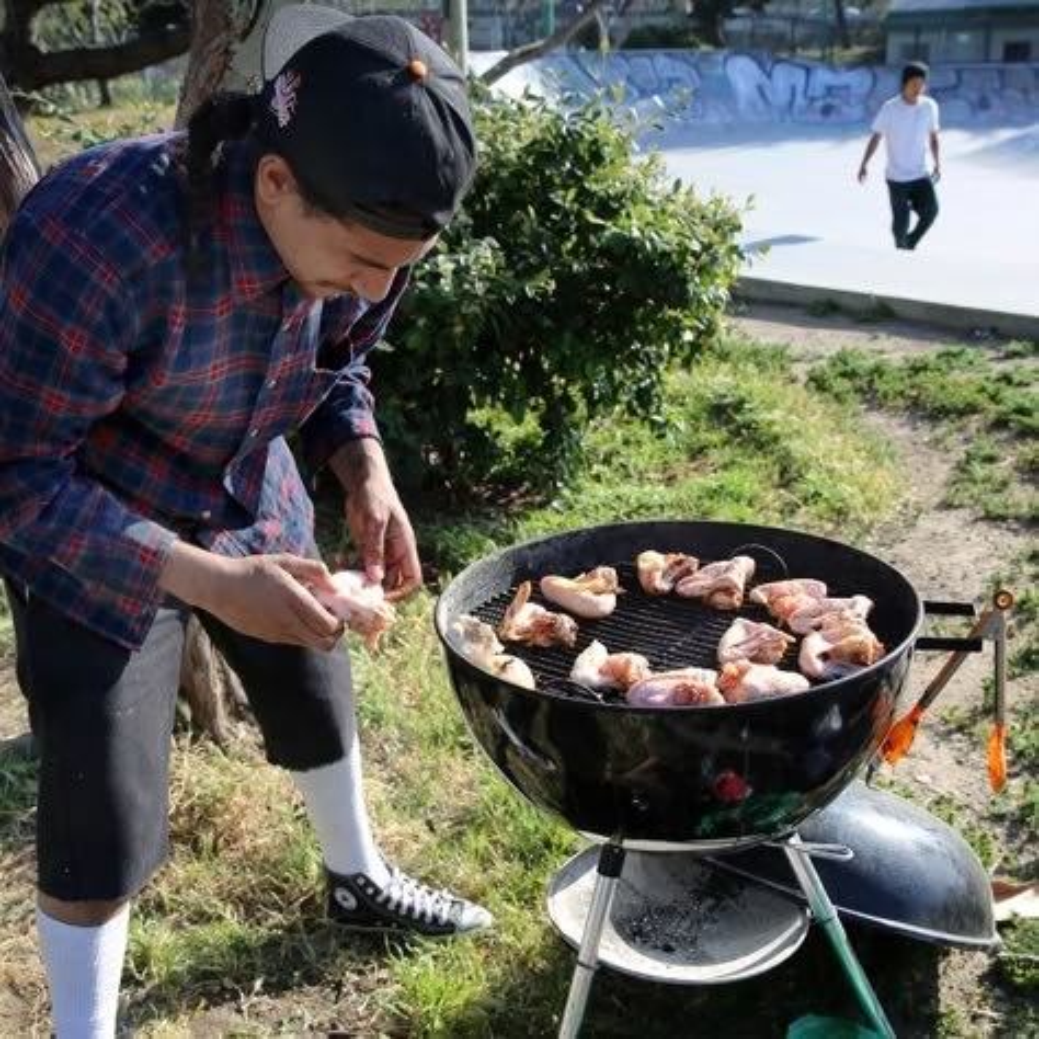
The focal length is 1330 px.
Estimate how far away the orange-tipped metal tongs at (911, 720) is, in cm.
269.5
